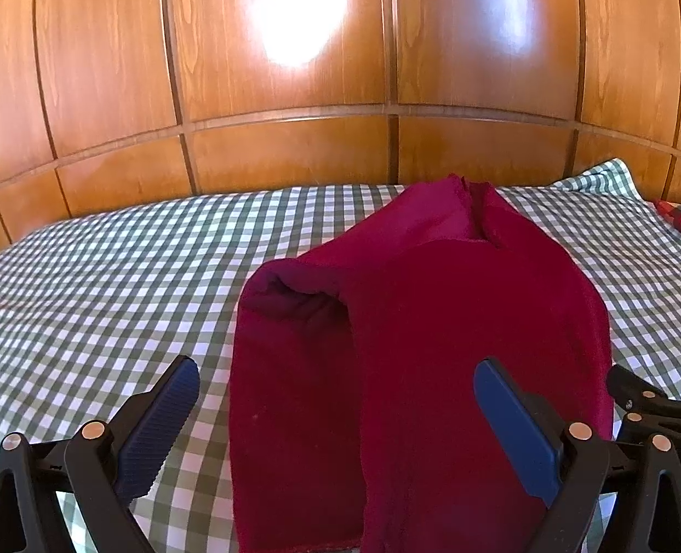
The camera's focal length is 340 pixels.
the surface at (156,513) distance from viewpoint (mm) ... 162
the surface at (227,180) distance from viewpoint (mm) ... 631
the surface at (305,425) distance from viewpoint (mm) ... 215
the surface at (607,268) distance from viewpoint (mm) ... 363
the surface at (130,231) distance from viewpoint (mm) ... 502
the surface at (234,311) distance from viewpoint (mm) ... 335
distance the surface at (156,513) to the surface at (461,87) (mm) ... 703
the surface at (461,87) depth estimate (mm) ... 515
